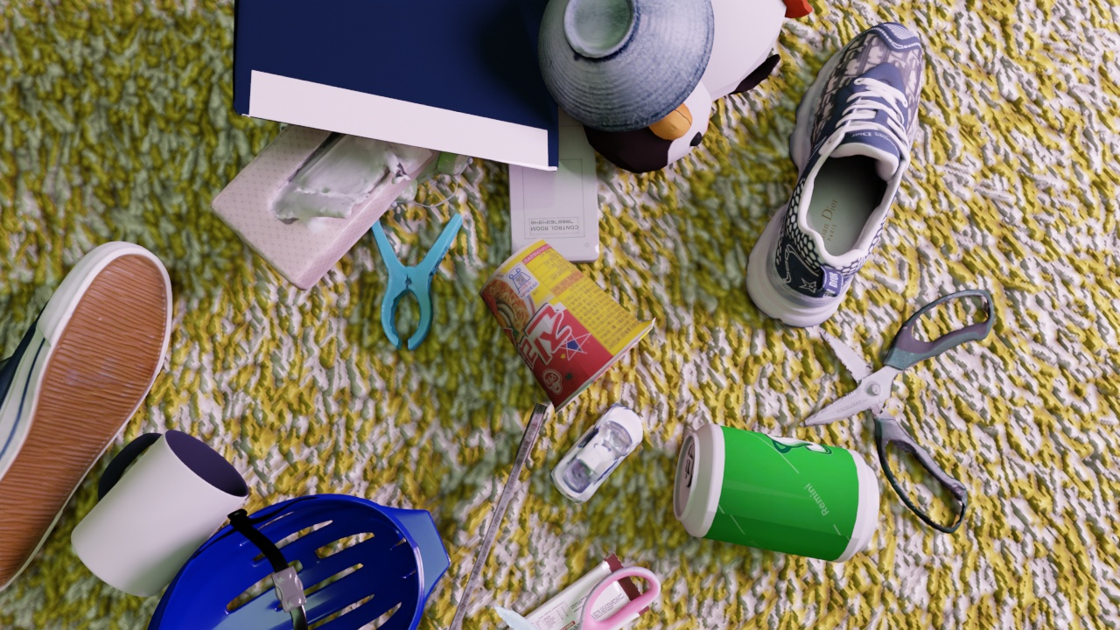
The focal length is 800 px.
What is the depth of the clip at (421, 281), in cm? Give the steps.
Edges: (457, 213), (396, 347)
Real span across the view ≈ 12.2 cm
Span in pixels = √((457 - 396)² + (347 - 213)²) = 147 px
Distance = focal length × real span / span in pixels = 800 × 12.2 / 147 = 66.4 cm
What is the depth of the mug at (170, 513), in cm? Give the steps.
Edges: (212, 448), (93, 573)
Real span across the view ≈ 13.3 cm
Span in pixels = √((212 - 93)² + (573 - 448)²) = 173 px
Distance = focal length × real span / span in pixels = 800 × 13.3 / 173 = 61.5 cm
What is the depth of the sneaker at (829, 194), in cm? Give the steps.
Edges: (889, 23), (790, 325)
Real span across the view ≈ 25.1 cm
Span in pixels = √((889 - 790)² + (325 - 23)²) = 318 px
Distance = focal length × real span / span in pixels = 800 × 25.1 / 318 = 63.1 cm
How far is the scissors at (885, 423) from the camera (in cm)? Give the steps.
Edges: (950, 293), (950, 533)
Real span across the view ≈ 20.2 cm
Span in pixels = 533 - 293 = 240 px
Distance = focal length × real span / span in pixels = 800 × 20.2 / 240 = 67.3 cm
